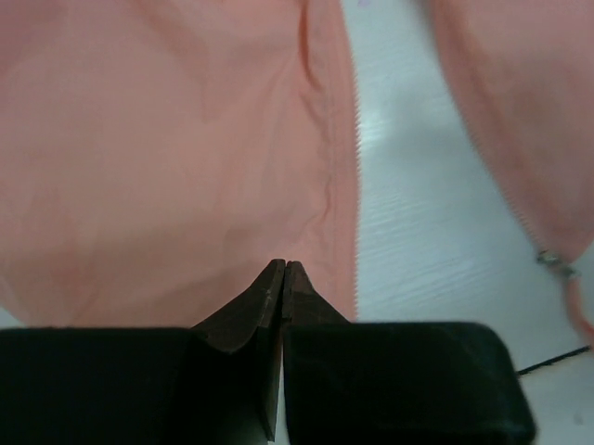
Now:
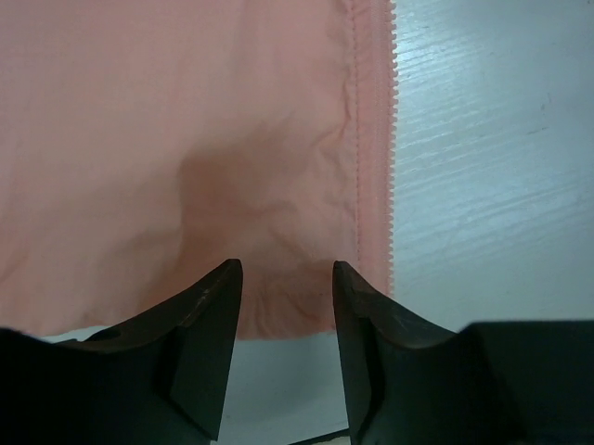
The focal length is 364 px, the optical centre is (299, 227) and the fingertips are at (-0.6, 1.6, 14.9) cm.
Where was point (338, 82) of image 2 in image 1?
[323, 184]
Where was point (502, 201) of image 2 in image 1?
[427, 266]
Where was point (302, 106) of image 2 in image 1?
[299, 198]
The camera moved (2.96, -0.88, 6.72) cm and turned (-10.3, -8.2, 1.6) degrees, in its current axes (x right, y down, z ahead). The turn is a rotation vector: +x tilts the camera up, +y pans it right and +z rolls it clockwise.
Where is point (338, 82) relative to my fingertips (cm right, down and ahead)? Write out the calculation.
Match in image 1: (323, 184)
Lens distortion: small
Corrected for the turn = (323, 184) rotated by (10.3, 8.2, -1.6) degrees = (376, 112)
Parallax in x = 376 - 338 = 38 px
Pixels from centre = 376 - 299 = 77 px
Depth = (focal length * move right - pixels from centre * move ahead) / parallax = (364 * 2.96 - 77 * 6.72) / 38 = (1077.44 - 517.44) / 38 = 560 / 38 = 14.7 cm
Right of the camera = (x - centre x) * depth / focal length = (338 - 299) * 14.7 / 364 = 1.6 cm
Down from the camera = (y - centre y) * depth / focal length = (82 - 227) * 14.7 / 364 = -5.9 cm
Offset = (right, down, depth) - fingertips = (1.6, -5.9, 14.7) - (-0.6, 1.6, 14.9) = (2.2, -7.5, -0.2) cm
If I closed now, would that point be between the fingertips? no
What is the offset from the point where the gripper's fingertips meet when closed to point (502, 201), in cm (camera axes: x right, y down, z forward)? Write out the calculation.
Match in image 1: (427, 266)
Lens distortion: small
Corrected for the turn = (427, 266) rotated by (10.3, 8.2, -1.6) degrees = (489, 196)
Parallax in x = 489 - 502 = -13 px
Pixels from centre = 489 - 299 = 190 px
Depth = (focal length * move right - pixels from centre * move ahead) / parallax = (364 * 2.96 - 190 * 6.72) / (-13) = (1077.44 - 1276.8) / (-13) = -199.36 / (-13) = 15.3 cm
Right of the camera = (x - centre x) * depth / focal length = (502 - 299) * 15.3 / 364 = 8.5 cm
Down from the camera = (y - centre y) * depth / focal length = (201 - 227) * 15.3 / 364 = -1.1 cm
Offset = (right, down, depth) - fingertips = (8.5, -1.1, 15.3) - (-0.6, 1.6, 14.9) = (9.1, -2.7, 0.4) cm
If I closed now, would that point be between the fingertips? no
